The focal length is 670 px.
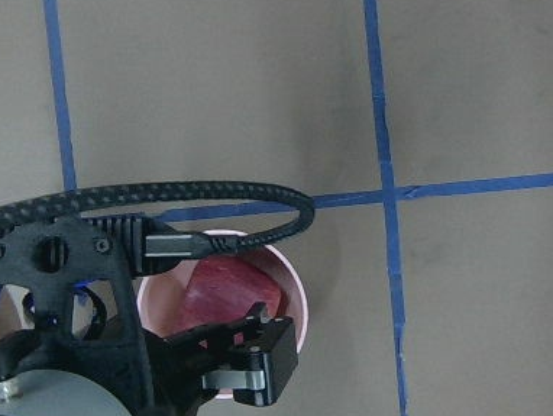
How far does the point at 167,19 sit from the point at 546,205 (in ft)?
1.058

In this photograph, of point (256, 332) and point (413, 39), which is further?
point (413, 39)

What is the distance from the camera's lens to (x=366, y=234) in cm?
51.8

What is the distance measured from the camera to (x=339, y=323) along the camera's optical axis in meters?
0.528

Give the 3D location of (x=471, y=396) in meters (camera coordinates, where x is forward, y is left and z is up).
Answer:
(0.527, -0.154, -0.148)

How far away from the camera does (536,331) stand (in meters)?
0.517

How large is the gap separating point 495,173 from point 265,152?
0.582 ft

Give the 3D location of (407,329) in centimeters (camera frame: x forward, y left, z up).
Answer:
(52.5, -10.3, -9.5)

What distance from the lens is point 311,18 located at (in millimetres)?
502

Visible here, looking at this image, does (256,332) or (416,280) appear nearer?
(256,332)

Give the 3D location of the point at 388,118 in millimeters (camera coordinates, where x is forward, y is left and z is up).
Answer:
(507, -86, 69)

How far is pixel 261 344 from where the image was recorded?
351 millimetres

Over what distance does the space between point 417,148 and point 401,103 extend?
36 mm

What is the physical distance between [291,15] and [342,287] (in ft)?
0.697

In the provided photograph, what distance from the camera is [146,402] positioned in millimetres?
266

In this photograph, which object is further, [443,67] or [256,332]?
[443,67]

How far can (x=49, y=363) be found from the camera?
0.262 m

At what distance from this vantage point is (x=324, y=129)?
0.511 m

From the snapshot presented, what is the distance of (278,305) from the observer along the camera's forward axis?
0.512 m

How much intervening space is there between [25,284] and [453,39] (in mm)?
353

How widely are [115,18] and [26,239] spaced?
0.271 metres
